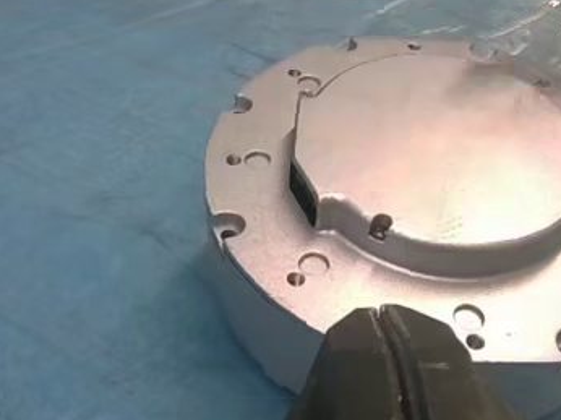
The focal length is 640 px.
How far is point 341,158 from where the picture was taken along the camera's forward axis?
124mm

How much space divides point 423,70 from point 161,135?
0.300 ft

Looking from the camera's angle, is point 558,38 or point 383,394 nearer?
point 383,394

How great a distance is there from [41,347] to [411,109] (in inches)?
3.62

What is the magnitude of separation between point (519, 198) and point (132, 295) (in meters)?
0.086

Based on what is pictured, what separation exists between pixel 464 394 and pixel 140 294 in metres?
0.096

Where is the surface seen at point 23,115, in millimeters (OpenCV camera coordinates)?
(-81, -29, 207)

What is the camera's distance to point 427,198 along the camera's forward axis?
0.385 ft

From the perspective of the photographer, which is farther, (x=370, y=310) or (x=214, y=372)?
(x=214, y=372)

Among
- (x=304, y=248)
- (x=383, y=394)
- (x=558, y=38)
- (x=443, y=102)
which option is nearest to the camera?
(x=383, y=394)

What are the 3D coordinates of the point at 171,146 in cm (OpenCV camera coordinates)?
(-3.3, -1.9, 20.0)

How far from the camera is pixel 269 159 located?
0.131m

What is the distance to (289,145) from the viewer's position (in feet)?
0.441

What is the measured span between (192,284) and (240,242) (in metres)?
0.041

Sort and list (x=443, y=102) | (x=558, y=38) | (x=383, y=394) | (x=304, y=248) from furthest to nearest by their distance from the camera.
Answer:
1. (x=558, y=38)
2. (x=443, y=102)
3. (x=304, y=248)
4. (x=383, y=394)

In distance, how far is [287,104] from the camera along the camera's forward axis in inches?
5.66

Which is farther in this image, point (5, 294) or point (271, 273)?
point (5, 294)

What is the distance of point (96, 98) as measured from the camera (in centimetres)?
22.0

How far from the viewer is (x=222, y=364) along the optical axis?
0.134m

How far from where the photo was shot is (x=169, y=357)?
133 millimetres

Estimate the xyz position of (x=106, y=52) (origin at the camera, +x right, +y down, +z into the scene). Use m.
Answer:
(-0.065, -0.059, 0.250)

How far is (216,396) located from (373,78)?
0.251 feet

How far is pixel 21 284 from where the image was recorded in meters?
0.147
